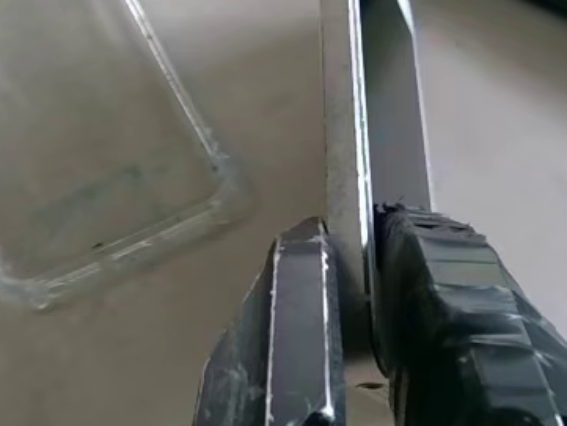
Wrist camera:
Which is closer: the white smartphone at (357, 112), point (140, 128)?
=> the white smartphone at (357, 112)
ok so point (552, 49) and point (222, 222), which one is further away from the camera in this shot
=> point (552, 49)
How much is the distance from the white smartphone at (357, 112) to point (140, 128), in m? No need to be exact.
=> roughly 0.09 meters
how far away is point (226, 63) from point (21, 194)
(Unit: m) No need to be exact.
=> roughly 0.06 meters
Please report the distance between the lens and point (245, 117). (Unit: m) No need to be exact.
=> roughly 0.16 meters
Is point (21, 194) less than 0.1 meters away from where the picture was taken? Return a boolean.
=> false
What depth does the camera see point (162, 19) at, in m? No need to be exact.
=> roughly 0.18 meters
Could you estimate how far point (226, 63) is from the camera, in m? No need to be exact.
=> roughly 0.17 meters
